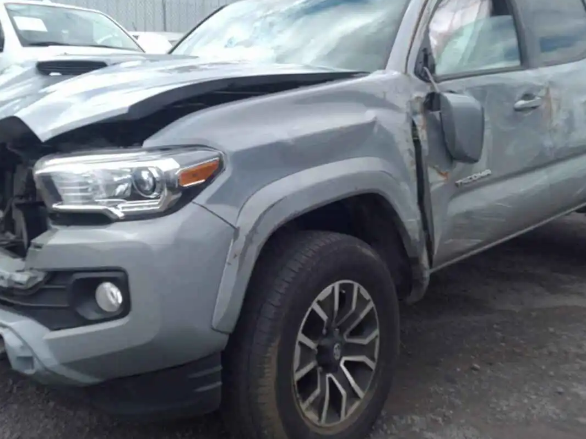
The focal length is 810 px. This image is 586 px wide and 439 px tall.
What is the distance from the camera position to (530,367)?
152 inches

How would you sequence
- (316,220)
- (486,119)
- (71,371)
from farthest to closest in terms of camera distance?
1. (486,119)
2. (316,220)
3. (71,371)

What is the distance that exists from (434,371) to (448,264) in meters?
0.53

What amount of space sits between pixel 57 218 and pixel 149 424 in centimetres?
103

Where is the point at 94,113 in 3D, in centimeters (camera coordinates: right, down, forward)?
(-65, -35, 264)

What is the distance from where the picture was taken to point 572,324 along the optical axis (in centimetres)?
447

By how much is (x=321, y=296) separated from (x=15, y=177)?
49.3 inches

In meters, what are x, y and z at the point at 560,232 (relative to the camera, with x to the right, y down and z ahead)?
(2.18, 0.11, 6.62)

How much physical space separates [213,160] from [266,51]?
4.86 feet

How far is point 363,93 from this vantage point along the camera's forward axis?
307 centimetres

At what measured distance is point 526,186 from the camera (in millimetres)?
3979

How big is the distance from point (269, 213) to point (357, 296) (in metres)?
0.54

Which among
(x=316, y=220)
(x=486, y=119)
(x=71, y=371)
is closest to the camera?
(x=71, y=371)

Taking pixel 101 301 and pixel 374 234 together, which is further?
pixel 374 234

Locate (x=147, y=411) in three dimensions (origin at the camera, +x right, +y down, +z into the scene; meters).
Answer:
(-0.45, 0.60, 2.50)

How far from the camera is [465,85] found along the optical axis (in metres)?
3.57

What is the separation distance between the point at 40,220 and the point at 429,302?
2634 mm

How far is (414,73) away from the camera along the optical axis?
11.0ft

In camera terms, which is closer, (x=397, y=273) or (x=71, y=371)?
(x=71, y=371)

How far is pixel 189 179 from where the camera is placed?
2.46 meters

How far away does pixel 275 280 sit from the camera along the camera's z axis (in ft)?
8.64

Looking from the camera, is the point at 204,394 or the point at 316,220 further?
the point at 316,220

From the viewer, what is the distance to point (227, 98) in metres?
2.85
